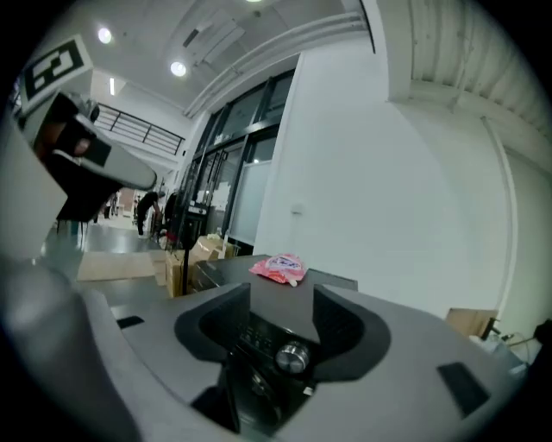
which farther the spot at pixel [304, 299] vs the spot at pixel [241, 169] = The spot at pixel [241, 169].
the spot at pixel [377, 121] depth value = 30.4 inches.
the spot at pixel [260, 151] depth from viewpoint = 79.2 inches.
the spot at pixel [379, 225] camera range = 28.8 inches.
